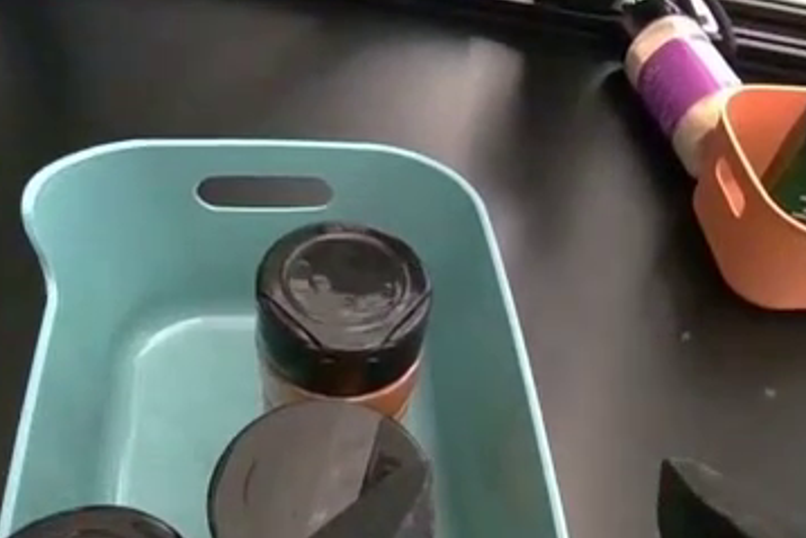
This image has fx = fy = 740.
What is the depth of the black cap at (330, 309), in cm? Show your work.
True size: about 4.0 cm
Edge pixels: (260, 309), (428, 309)
Size in the image = 428 - 260 = 168 px
Depth = focal length * true size / size in the image = 740 * 4.0 / 168 = 17.6 cm
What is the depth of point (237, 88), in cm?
38.5
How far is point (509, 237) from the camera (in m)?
0.355
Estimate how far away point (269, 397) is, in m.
0.195
